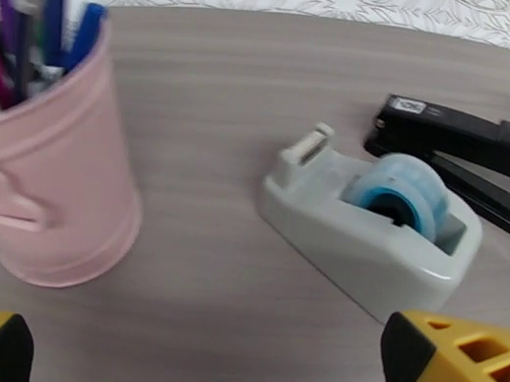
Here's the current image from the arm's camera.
Q: Using only one horizontal arrow key, which one, right or left, walks a crosshair from the pink pen cup at column 47, row 182 onto the stapler at column 476, row 157?
A: right
Q: On the horizontal interval spanning the centers of the pink pen cup at column 47, row 182 and the stapler at column 476, row 157, which end, right or left, is the stapler at column 476, row 157 at?
A: right
Q: Which is safer from a crop that removes the top part of the photo, the stapler at column 476, row 157 or the tape dispenser at column 367, row 227?
A: the tape dispenser
